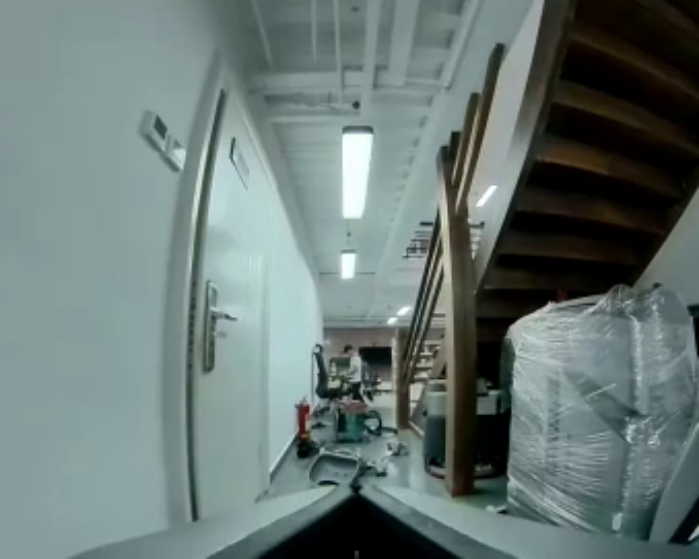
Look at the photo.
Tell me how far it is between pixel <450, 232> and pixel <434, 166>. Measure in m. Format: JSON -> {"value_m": 0.80}
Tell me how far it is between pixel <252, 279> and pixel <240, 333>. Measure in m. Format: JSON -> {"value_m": 0.37}
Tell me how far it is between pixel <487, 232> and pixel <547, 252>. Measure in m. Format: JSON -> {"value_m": 0.44}
